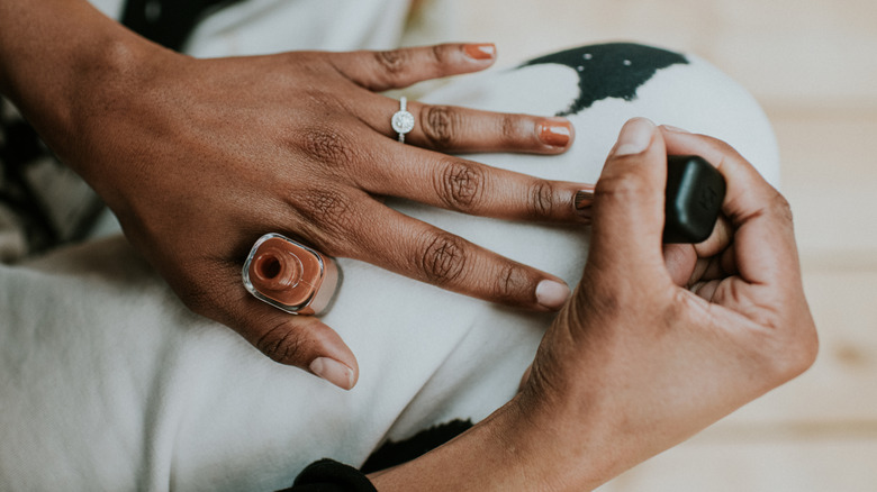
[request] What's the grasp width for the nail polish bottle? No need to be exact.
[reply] 3 cm
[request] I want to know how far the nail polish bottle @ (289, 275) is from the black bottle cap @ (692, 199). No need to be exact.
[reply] 12 cm
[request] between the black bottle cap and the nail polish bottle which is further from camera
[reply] the nail polish bottle
